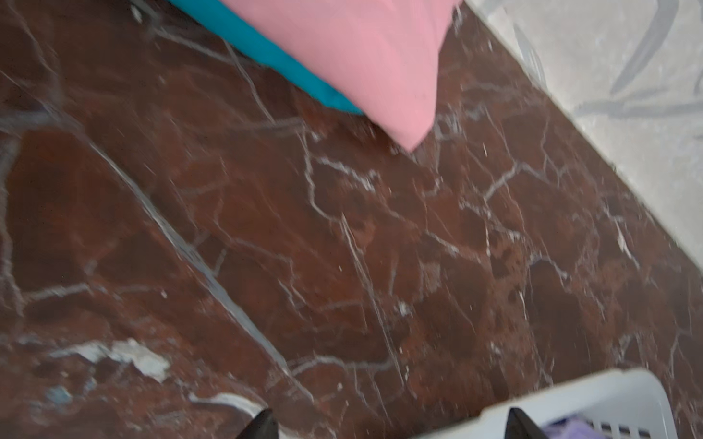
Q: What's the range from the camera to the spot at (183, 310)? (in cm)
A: ~21.6 cm
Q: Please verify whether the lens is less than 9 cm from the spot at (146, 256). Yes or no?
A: no
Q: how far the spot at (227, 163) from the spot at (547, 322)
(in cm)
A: ~35.6 cm
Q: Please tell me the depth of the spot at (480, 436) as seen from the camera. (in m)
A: ~0.154 m
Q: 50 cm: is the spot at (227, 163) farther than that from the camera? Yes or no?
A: no
